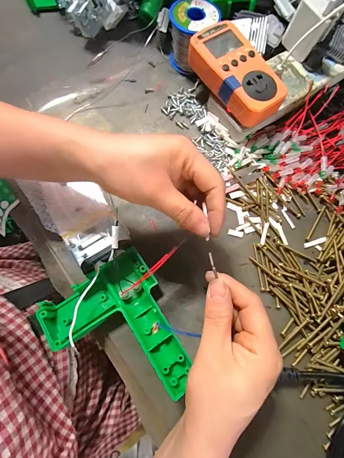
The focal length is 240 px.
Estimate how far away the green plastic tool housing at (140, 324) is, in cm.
25.4
